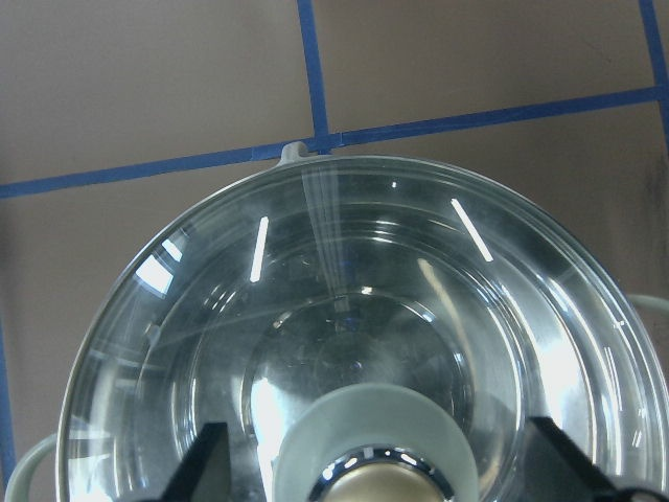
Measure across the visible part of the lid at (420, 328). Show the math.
Actual size ≈ 22.0 cm
Edge pixels: (89, 330), (642, 327)
Size in the image = √((642 − 89)² + (330 − 327)²) = 553 px
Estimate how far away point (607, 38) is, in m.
0.338
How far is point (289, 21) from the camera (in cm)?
34.1
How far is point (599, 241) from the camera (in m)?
0.329
